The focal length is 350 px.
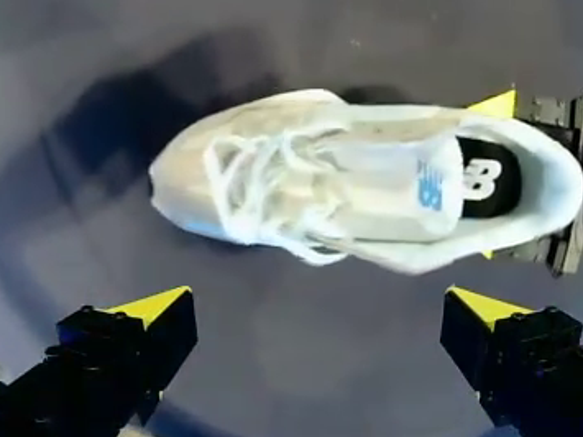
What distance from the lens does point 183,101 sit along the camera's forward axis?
10.53 inches

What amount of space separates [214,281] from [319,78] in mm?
196

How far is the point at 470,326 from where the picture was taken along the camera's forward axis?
0.280 feet

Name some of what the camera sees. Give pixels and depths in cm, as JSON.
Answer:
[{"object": "shoe", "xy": [357, 197], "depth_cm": 18.3}]

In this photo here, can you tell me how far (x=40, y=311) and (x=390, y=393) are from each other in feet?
1.415

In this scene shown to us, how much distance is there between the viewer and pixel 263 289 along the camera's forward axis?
0.301m

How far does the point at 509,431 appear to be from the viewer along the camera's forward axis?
0.330 meters

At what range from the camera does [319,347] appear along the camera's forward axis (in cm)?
31.2

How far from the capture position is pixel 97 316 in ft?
0.279

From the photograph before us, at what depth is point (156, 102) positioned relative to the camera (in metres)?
0.270

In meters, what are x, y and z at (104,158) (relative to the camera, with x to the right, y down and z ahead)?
(-0.177, -0.049, 0.290)

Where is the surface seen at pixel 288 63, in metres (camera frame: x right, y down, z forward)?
(-0.004, -0.119, 0.250)

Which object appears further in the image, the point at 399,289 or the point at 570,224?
the point at 399,289

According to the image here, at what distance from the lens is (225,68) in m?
0.256

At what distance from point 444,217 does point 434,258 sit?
2.2 centimetres

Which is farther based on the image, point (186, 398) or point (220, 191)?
point (186, 398)

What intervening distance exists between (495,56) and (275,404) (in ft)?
1.306

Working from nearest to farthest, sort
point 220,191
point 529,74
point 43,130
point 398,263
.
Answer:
point 398,263 → point 220,191 → point 529,74 → point 43,130
